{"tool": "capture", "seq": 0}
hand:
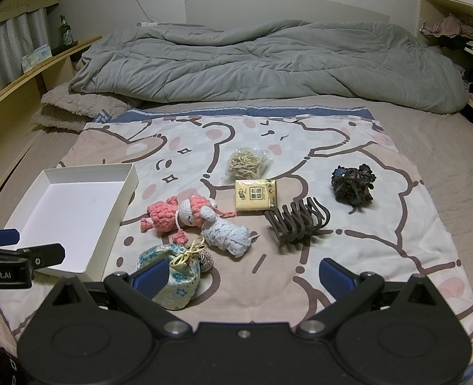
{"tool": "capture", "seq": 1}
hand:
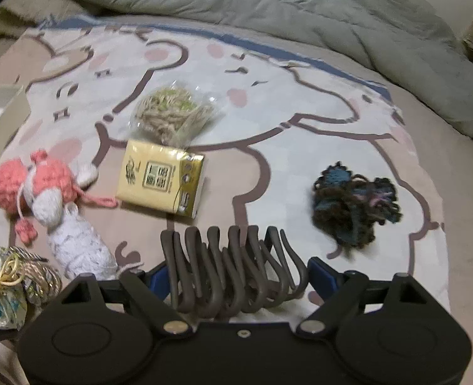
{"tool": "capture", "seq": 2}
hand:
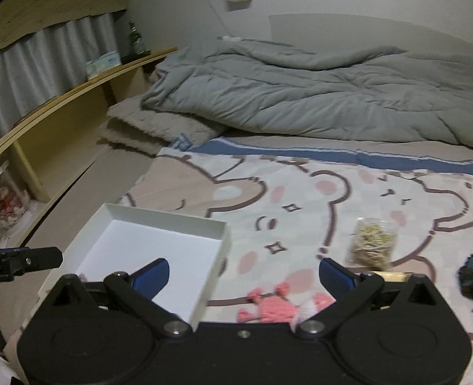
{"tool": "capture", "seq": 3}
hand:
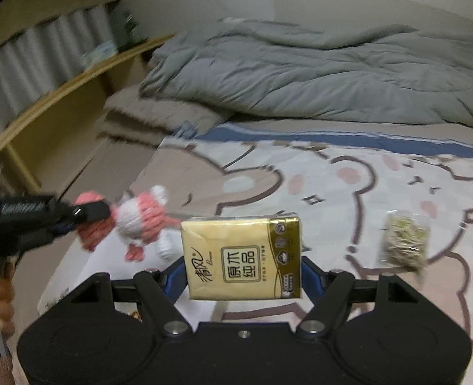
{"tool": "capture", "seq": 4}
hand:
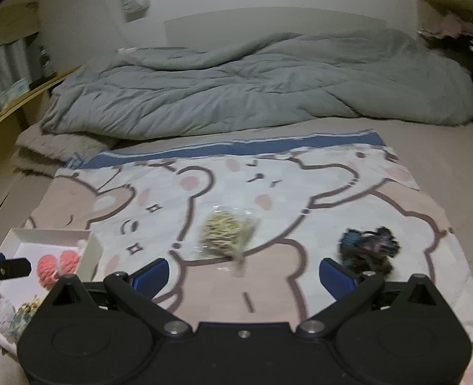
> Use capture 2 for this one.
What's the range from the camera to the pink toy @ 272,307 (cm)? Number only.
25.2
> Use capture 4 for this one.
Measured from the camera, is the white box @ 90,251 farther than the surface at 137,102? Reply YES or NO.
NO
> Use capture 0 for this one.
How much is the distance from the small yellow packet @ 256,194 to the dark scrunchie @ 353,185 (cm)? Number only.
17.1
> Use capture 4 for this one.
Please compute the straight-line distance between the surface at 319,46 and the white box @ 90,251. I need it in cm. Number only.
101.0
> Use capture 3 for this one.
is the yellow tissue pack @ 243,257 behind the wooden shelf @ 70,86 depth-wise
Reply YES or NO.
NO
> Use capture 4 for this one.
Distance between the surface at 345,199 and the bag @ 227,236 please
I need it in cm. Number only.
22.4
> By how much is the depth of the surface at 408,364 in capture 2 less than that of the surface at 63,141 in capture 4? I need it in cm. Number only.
59.6
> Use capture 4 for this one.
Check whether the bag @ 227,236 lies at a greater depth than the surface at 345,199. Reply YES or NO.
NO
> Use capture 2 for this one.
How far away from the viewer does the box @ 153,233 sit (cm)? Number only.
45.4
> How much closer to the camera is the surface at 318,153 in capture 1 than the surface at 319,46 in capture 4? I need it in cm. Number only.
50.1
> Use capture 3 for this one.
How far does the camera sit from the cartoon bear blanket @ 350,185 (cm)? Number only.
38.1
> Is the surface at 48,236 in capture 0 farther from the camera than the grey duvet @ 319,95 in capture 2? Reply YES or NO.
NO
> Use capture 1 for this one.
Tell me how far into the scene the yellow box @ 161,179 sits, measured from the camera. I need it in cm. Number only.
18.5
